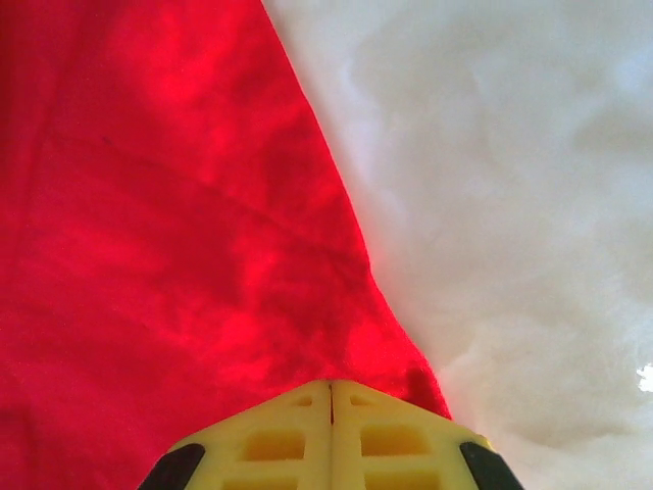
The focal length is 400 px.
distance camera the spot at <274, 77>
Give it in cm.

10.7 cm

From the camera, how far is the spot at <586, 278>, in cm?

8.3 cm

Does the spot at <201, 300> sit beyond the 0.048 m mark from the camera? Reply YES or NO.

YES

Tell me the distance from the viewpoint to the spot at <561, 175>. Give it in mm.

83 mm

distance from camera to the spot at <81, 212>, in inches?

5.1 in

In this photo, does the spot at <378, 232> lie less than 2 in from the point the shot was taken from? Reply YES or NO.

NO

